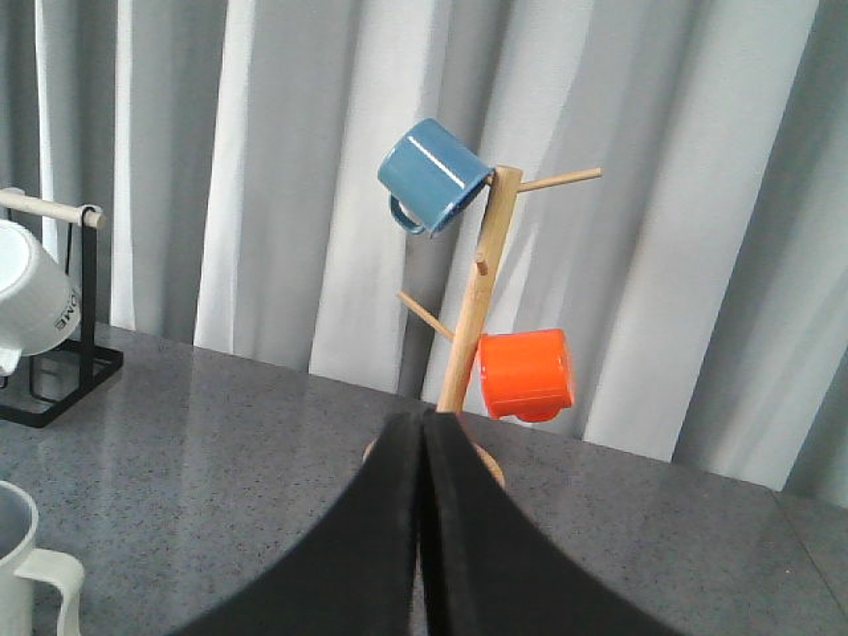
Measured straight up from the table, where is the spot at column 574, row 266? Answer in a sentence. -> The spot at column 574, row 266 is 18.4 cm above the table.
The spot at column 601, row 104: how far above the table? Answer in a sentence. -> The spot at column 601, row 104 is 33.8 cm above the table.
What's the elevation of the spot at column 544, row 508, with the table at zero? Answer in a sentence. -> Relative to the table, the height of the spot at column 544, row 508 is 0.0 cm.
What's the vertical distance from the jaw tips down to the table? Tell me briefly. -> The fingertips are 28.6 cm off the table.
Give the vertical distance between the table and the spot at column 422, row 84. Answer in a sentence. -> The spot at column 422, row 84 is 32.3 cm above the table.
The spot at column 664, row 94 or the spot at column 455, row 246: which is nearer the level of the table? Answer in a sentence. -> The one that's lower is the spot at column 455, row 246.
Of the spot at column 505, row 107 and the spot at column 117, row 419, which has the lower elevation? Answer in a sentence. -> Of the spot at column 505, row 107 and the spot at column 117, row 419, the spot at column 117, row 419 is lower.
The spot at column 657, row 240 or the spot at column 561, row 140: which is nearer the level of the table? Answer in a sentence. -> Of the spot at column 657, row 240 and the spot at column 561, row 140, the spot at column 657, row 240 is lower.
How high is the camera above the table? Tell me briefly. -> The camera is 35.7 cm above the table.
